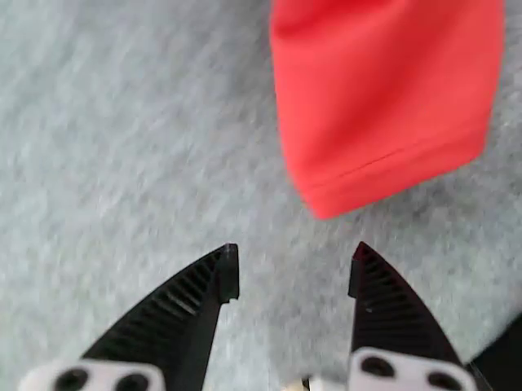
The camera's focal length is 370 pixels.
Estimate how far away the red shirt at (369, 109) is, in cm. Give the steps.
True span ≈ 9.2 cm
Opposite edges: (277, 109), (492, 109)
Apparent span = 492 − 277 = 215 px
Distance = focal length × true span ÷ apparent span = 370 × 9.2 ÷ 215 = 15.8 cm
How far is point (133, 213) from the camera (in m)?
0.194
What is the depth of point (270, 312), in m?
0.204
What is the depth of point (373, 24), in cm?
14.9
